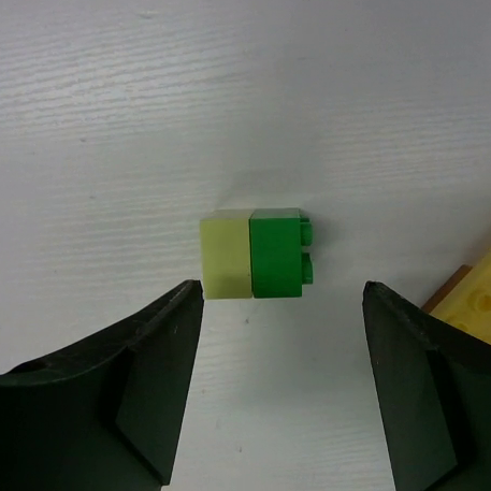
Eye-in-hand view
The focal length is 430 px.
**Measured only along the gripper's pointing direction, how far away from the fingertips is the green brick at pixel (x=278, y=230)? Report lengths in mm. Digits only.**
22

